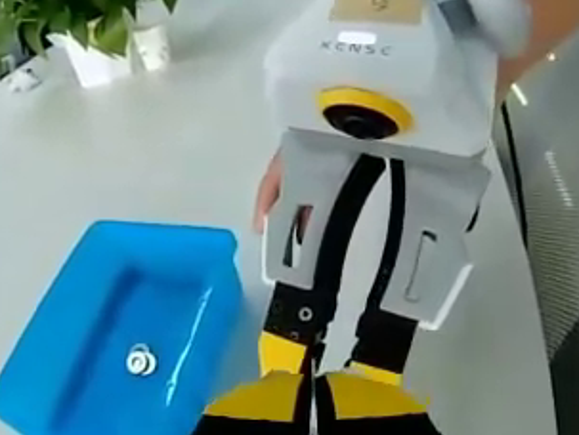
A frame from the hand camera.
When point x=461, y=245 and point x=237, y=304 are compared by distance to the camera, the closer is point x=461, y=245.
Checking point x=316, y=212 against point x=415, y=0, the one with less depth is point x=415, y=0.
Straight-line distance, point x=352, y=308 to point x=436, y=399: 8.5 centimeters.
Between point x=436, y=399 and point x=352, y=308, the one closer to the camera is point x=436, y=399.
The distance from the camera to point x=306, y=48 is 10.3 centimeters.
